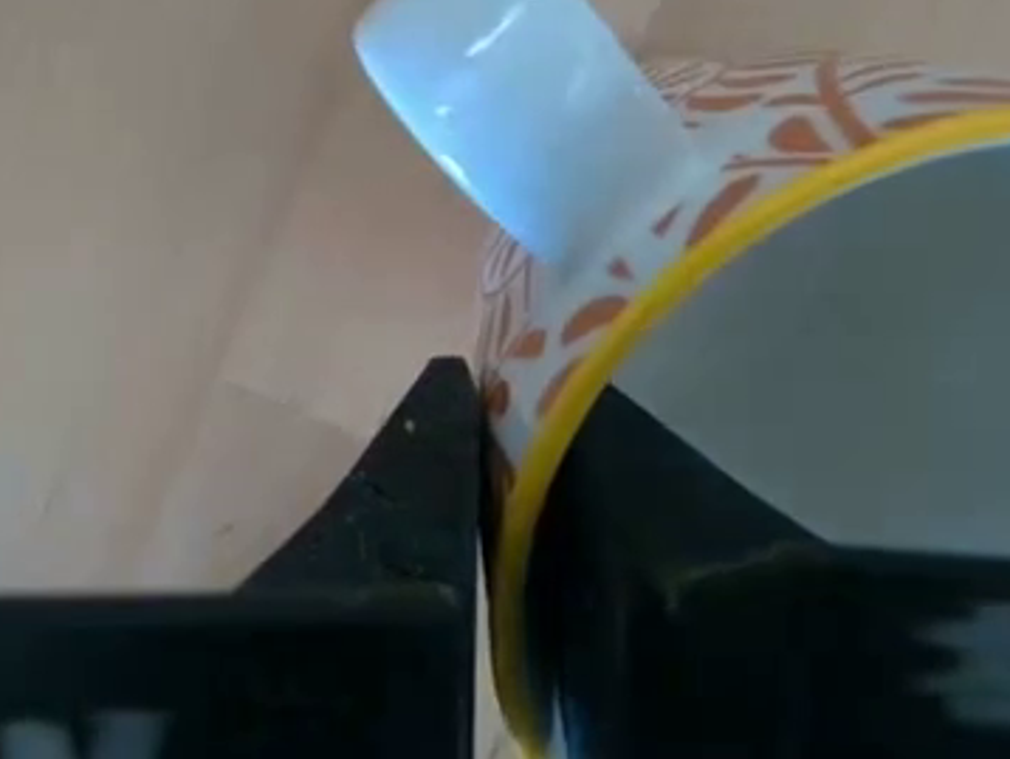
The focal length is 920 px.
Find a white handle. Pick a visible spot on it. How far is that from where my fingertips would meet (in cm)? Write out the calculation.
Where the fingertips would meet: at (474, 415), depth: about 10.9 cm
White handle: at (528, 102), depth: about 8.8 cm
Forward = object depth - fingertip depth = 8.8 - 10.9 = -2.1 cm
Right of the fingertips: about 0.3 cm
Down from the fingertips: about -3.4 cm
Total distance = sqrt(forward^2 + right^2 + down^2) = sqrt((-2.1)^2 + 0.3^2 + (-3.4)^2) = 4.0 cm
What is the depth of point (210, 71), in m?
0.168
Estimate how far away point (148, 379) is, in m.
0.183
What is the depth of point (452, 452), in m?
0.079
